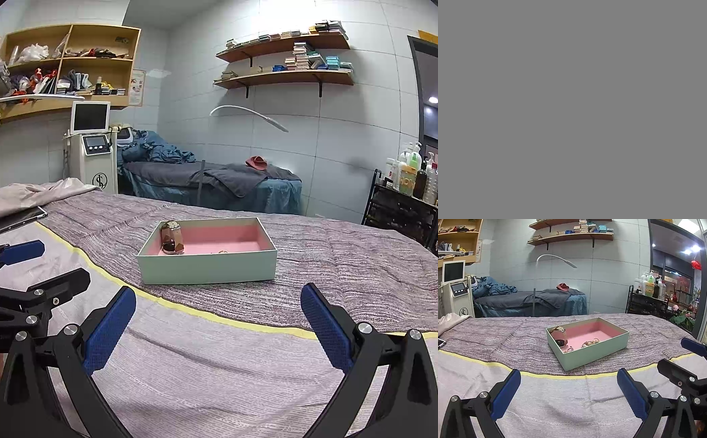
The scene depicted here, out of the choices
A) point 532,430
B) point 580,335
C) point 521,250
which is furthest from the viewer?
point 521,250

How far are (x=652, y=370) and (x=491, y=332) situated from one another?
21.33 inches

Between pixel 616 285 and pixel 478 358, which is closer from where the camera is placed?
pixel 478 358

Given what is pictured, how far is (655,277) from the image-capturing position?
0.881 m

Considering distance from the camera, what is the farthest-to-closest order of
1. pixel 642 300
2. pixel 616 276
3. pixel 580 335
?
1. pixel 616 276
2. pixel 642 300
3. pixel 580 335

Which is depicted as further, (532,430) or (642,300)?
(642,300)

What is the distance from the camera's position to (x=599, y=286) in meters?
1.443

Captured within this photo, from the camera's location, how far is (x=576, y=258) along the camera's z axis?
4.639 feet

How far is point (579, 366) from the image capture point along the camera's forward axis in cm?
26.8

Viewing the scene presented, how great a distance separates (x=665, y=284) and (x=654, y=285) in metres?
0.134

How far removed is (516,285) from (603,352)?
2121mm

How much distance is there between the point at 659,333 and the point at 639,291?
24.47 inches

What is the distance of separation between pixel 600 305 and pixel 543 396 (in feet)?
4.809

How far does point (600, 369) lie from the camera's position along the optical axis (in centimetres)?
25.4

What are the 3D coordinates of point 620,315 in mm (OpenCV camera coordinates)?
(254, -72, 603)

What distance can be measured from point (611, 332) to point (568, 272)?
1396 mm

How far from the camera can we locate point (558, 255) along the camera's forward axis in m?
1.485

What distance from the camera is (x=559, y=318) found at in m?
0.580

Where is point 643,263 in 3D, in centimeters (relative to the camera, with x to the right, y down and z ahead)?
(86.6, -79.6, 111.6)

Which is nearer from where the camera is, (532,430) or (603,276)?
(532,430)

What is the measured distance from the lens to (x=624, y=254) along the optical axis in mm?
1175

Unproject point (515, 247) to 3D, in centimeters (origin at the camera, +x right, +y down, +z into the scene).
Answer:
(-101.8, -151.2, 166.3)

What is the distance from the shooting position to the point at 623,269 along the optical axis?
1.253 meters
